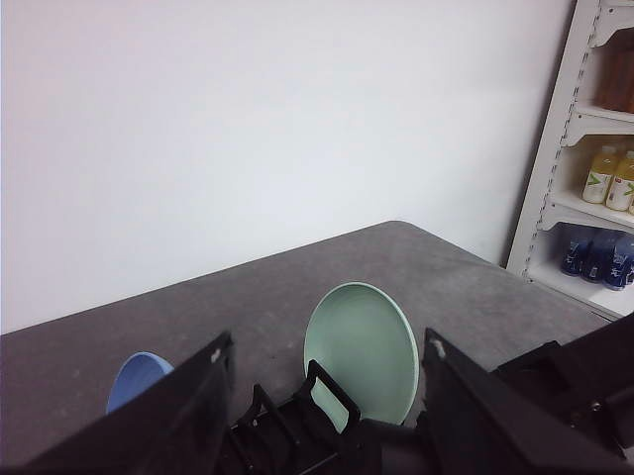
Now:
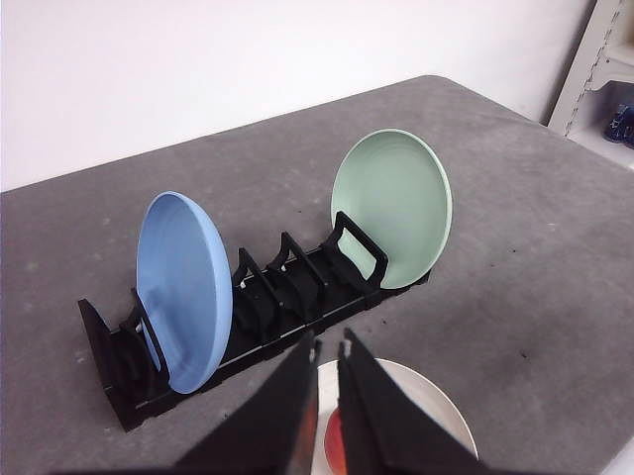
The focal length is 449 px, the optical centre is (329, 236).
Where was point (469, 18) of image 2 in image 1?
[425, 173]
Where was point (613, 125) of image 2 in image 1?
[568, 260]
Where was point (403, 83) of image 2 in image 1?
[371, 228]
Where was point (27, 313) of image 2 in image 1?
out of view
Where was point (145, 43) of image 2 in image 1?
[134, 202]
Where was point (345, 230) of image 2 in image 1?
[317, 379]
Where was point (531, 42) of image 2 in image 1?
[483, 190]
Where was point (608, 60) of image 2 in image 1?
[554, 205]
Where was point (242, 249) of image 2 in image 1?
hidden
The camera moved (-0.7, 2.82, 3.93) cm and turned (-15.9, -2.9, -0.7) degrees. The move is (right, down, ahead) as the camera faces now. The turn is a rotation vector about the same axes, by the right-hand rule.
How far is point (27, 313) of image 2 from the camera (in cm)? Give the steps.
Same point in image 1: out of view, so can't triangulate
Estimated depth ~ 54.3 cm
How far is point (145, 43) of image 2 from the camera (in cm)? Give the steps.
Same point in image 1: (134, 202)
Lens distortion: small
Without the rotation = (134, 202) rotated by (15.9, 2.9, 0.7) degrees = (151, 70)
Disparity in y = 70 - 43 = 27 px
Pixels from centre = 70 - 236 = -166 px
Depth = (focal length * move down - pixels from centre * move ahead) / disparity = (449 * 2.82 - (-166) * 3.93) / 27 = (1266.18 - (-652.38)) / 27 = 1918.56 / 27 = 71.1 cm
